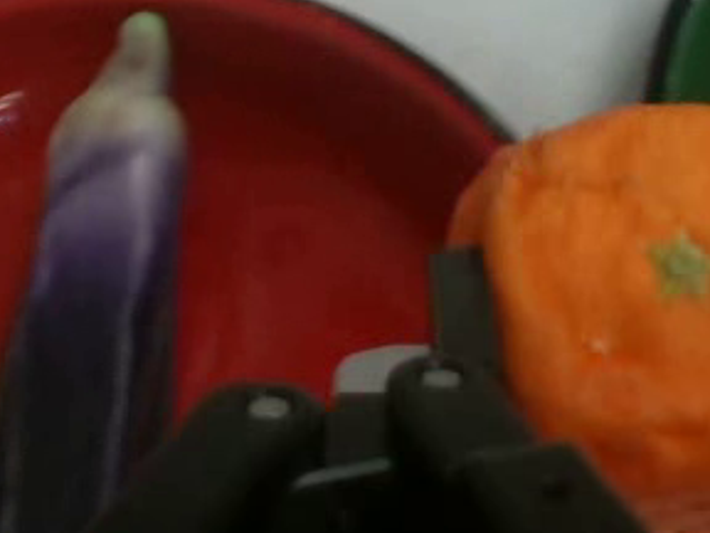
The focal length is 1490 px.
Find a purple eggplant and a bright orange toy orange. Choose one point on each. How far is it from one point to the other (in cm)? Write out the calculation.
Purple eggplant: pixel (85, 403), depth ≈ 29.9 cm
Bright orange toy orange: pixel (654, 240), depth ≈ 17.1 cm
Offset across the image ≈ 10.4 cm
Depth offset = 29.9 - 17.1 = 12.8 cm
Distance = sqrt(offset across the image^2 + depth offset^2) = sqrt(10.4^2 + 12.8^2) = 16.5 cm
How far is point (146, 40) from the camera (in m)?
0.33
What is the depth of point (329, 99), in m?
0.33
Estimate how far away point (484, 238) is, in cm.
17.9
